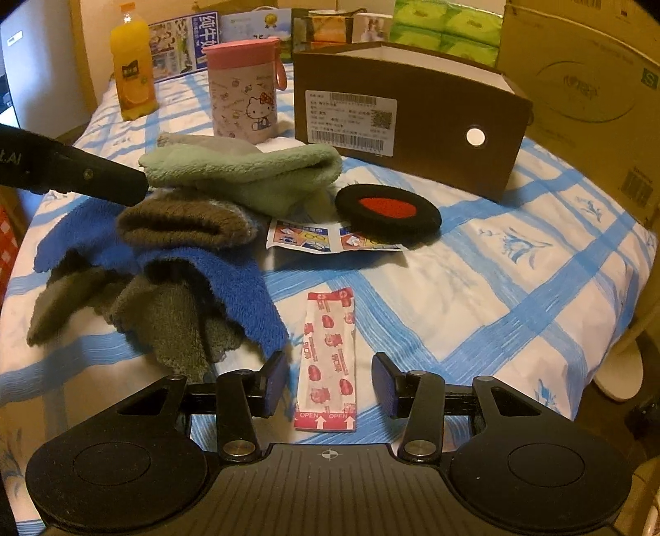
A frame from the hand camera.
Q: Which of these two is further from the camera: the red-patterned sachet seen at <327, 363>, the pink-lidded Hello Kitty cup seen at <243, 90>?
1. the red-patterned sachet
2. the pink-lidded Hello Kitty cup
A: 2
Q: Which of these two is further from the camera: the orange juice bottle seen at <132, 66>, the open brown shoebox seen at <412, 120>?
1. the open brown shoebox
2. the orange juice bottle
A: 2
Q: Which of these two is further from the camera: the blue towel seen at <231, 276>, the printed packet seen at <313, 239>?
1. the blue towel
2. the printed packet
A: 2
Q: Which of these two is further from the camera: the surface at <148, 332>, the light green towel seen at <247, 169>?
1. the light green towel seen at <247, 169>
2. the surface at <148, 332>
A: 1
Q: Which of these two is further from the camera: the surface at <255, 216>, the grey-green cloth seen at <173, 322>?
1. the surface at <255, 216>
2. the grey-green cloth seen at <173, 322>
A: 1
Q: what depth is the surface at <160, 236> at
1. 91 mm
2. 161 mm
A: 2
